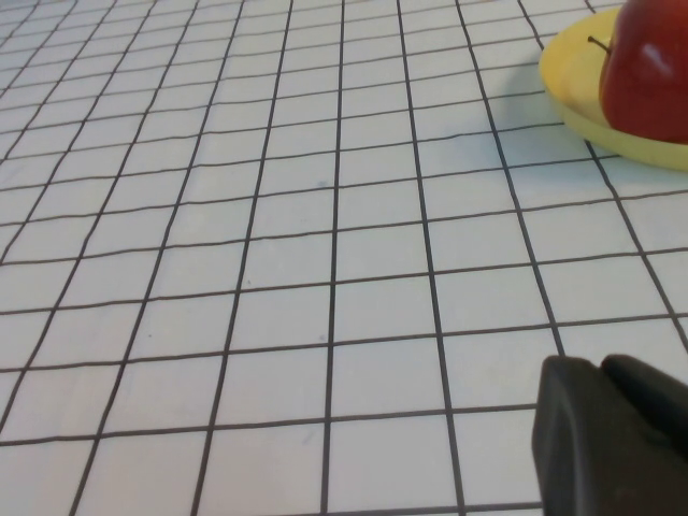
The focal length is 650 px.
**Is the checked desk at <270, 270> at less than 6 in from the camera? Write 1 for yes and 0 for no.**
0

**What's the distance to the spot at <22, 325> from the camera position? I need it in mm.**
Roughly 335 mm.

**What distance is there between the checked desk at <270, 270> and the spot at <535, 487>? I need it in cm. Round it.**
About 17 cm apart.

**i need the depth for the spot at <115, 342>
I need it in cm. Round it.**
Around 32 cm.

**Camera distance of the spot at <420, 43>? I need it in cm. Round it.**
50 cm from the camera.

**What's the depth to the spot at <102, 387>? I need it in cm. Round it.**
About 30 cm.

